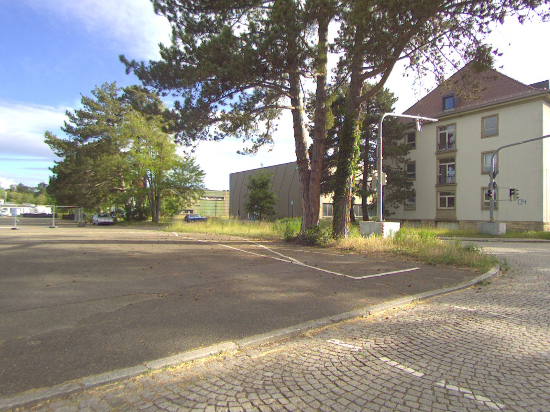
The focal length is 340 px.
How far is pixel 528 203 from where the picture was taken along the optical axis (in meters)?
32.2

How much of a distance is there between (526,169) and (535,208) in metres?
3.56

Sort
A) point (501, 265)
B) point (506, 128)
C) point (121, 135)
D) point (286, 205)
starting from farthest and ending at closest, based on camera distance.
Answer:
point (286, 205), point (121, 135), point (506, 128), point (501, 265)

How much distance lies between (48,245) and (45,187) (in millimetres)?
39151

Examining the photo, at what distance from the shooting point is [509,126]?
33410mm

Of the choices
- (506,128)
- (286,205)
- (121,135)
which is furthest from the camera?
(286,205)

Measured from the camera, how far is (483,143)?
116 feet

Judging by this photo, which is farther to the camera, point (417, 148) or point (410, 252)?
point (417, 148)

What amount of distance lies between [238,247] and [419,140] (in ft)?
115

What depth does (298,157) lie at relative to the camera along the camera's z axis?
14900 mm

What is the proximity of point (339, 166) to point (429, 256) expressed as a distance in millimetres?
5786

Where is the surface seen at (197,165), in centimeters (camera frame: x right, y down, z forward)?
(-1002, -502, 4341)

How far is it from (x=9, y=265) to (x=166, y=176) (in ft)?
107

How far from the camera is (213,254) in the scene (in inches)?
404

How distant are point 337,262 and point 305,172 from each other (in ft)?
20.2

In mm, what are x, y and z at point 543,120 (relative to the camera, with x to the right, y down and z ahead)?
(24488, -7503, 32298)

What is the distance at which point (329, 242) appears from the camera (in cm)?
1336

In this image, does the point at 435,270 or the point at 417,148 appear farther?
the point at 417,148

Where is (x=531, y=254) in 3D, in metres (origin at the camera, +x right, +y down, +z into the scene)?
(9.35, 1.72, 12.86)

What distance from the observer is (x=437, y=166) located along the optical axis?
129 ft

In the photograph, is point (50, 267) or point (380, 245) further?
point (380, 245)

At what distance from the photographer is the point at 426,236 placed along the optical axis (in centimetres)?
1456

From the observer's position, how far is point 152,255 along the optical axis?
9.36m
